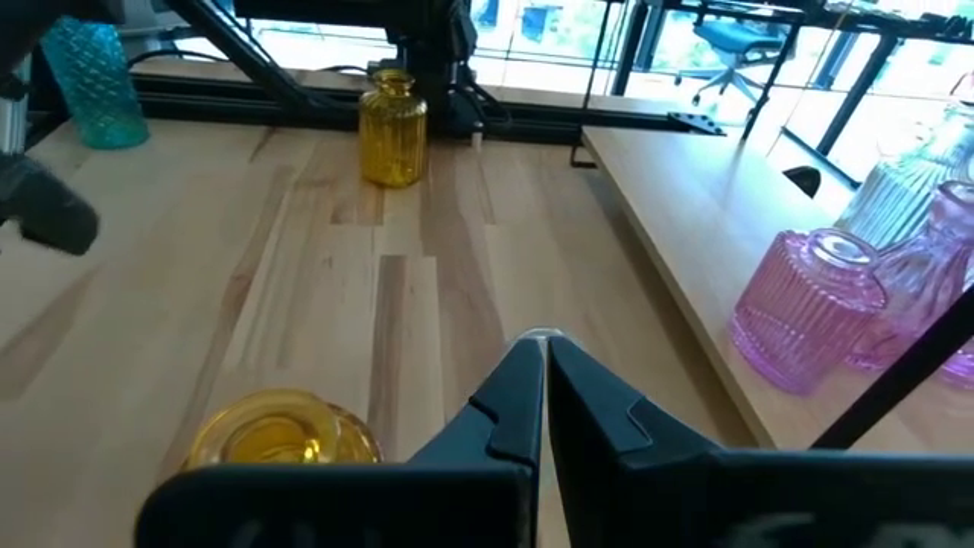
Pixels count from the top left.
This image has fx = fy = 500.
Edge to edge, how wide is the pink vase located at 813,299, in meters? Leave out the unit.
0.062
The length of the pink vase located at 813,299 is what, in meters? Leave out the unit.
0.088
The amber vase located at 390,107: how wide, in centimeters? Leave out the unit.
5.8
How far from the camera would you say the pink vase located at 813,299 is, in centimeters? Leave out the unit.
25.0
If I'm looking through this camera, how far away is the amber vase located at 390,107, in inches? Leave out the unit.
17.0
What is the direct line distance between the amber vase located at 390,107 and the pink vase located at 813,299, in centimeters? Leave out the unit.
35.0
